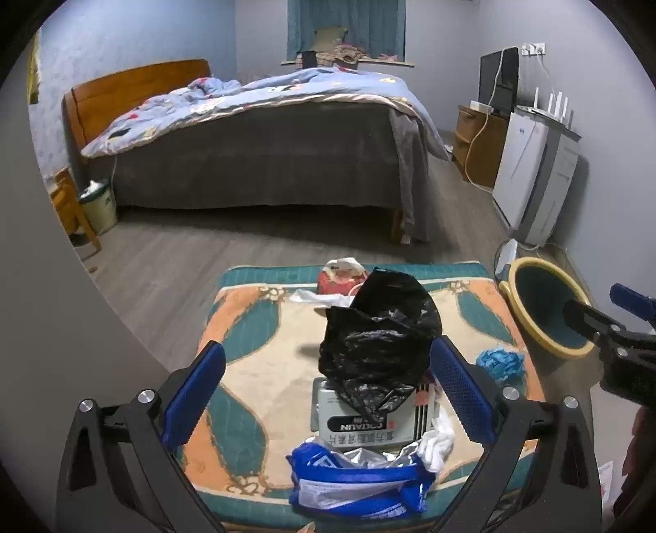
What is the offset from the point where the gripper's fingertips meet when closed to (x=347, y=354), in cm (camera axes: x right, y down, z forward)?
(1.9, 4.9, 11.5)

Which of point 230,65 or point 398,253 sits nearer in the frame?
point 398,253

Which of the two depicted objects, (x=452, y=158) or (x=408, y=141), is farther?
(x=452, y=158)

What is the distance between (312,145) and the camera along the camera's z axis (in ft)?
2.413

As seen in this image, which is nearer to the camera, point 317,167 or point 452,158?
point 317,167

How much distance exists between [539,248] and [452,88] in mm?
2422

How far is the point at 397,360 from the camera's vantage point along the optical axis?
0.236 meters

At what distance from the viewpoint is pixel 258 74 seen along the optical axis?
168.7cm

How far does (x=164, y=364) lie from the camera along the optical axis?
533 mm

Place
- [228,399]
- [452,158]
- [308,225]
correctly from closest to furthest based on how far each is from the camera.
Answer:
1. [228,399]
2. [308,225]
3. [452,158]

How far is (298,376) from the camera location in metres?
0.310

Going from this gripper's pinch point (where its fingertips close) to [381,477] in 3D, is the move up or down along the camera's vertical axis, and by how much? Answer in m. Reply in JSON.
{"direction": "down", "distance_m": 0.155}

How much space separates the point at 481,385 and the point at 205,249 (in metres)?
0.975

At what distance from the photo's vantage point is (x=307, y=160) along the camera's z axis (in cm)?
76.4

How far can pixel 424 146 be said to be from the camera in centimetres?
67.3

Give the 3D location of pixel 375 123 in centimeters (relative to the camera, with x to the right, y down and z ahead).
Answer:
(14.0, -44.0, 65.2)

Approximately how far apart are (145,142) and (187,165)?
31.2 cm

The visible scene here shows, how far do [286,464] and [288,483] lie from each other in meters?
0.024

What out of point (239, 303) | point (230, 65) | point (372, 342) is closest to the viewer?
point (372, 342)

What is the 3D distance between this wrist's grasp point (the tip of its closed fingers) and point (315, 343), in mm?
229

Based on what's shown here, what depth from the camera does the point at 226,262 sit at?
828 mm

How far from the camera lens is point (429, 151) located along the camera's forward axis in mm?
732

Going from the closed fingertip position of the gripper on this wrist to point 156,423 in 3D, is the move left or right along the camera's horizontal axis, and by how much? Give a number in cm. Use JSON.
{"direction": "left", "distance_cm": 5.3}

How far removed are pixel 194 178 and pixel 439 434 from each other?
1131mm

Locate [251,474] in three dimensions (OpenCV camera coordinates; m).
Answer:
(-0.088, 0.230, 0.207)

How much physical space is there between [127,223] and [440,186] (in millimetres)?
1834

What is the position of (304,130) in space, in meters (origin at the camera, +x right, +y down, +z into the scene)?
(-0.077, -0.449, 0.716)
